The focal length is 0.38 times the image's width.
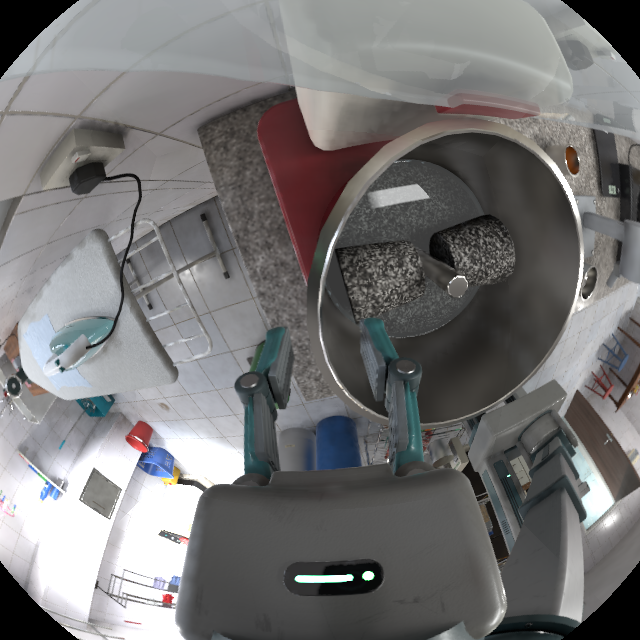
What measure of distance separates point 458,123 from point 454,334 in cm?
28.5

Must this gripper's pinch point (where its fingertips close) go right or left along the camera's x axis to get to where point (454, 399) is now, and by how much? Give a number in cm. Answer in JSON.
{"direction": "right", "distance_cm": 14.6}

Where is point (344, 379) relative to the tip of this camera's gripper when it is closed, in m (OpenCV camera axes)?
(0.016, 0.028, 0.051)

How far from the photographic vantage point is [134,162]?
0.859 ft

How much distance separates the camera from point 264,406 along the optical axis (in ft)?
0.298

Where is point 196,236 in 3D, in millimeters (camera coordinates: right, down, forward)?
(-665, -450, 1132)

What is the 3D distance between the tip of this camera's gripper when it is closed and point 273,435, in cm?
5.7

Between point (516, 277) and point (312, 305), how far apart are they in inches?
10.72

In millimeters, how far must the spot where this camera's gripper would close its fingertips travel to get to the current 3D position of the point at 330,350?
46

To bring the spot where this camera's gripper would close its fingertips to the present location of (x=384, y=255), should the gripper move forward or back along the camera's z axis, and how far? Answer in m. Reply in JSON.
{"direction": "forward", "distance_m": 0.092}

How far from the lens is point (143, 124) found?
176mm

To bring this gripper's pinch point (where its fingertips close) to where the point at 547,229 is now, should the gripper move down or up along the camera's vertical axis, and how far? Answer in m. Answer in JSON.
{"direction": "up", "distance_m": 0.109}

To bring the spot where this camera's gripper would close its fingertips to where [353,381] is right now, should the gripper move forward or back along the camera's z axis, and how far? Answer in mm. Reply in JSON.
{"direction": "forward", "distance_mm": 69}

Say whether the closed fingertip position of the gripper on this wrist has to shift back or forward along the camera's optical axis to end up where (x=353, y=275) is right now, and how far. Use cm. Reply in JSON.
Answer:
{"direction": "forward", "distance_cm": 8.8}

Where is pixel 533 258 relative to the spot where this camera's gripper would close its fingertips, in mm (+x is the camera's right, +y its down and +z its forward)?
(241, -89, 59)

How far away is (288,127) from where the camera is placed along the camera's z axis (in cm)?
22.2

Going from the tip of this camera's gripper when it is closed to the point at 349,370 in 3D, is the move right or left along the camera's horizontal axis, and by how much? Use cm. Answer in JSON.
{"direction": "right", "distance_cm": 2.3}

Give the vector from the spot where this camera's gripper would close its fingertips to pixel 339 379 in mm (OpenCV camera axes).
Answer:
(11, 25, 39)

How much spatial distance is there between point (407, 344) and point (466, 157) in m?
0.255

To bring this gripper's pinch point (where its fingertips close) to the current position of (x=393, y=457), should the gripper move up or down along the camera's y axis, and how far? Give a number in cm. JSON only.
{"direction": "down", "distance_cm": 3.1}
